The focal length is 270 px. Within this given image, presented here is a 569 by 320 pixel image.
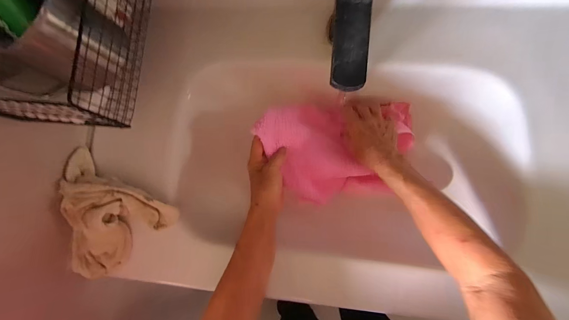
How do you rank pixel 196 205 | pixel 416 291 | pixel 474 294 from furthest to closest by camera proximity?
pixel 196 205, pixel 416 291, pixel 474 294

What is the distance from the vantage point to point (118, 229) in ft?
1.316

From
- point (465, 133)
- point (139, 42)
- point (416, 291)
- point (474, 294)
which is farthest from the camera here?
point (465, 133)

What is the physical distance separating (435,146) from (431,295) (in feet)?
0.787

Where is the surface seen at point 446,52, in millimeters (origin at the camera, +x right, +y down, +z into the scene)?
(251, -167, 426)

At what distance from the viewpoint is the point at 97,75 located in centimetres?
27.7

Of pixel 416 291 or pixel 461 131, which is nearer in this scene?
pixel 416 291

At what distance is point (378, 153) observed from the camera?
41.5cm

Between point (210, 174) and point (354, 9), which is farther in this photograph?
point (210, 174)

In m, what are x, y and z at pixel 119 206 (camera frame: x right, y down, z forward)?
(-0.238, 0.068, 0.397)

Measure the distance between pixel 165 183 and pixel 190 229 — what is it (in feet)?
0.395

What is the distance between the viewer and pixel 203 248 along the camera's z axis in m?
0.531

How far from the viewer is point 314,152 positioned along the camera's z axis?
46.4 cm

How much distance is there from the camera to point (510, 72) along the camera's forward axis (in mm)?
406

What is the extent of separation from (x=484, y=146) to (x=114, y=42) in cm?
51.2

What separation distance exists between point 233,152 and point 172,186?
0.164 meters

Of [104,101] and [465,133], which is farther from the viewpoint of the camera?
[465,133]

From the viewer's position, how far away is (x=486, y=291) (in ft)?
0.892

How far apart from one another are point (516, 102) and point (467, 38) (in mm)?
118

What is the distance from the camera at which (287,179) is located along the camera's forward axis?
1.498 feet

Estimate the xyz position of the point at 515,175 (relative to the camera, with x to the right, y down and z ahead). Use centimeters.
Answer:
(32.5, 2.2, 38.7)

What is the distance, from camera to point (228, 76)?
1.691 feet

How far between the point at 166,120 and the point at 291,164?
22.3cm
